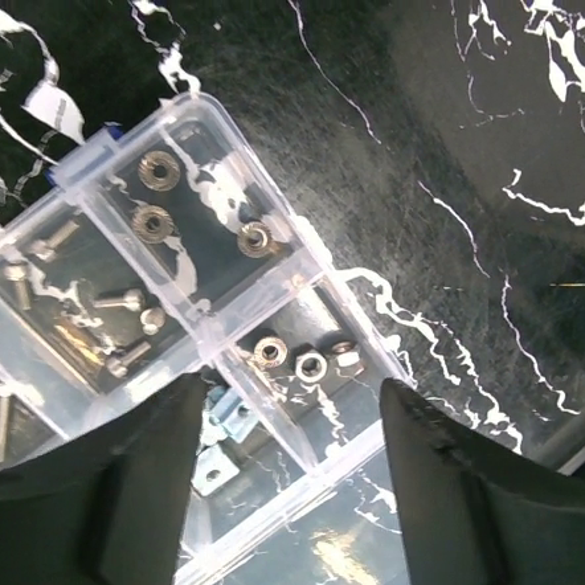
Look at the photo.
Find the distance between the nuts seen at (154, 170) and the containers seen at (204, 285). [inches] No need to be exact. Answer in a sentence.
Measured point to point, the nuts seen at (154, 170) and the containers seen at (204, 285) are 2 inches apart.
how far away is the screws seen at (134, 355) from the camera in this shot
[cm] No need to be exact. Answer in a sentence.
The camera sees the screws seen at (134, 355) at a depth of 20 centimeters.
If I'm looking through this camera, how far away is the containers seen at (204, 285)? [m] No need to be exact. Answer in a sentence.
From the lens, the containers seen at (204, 285) is about 0.20 meters away.
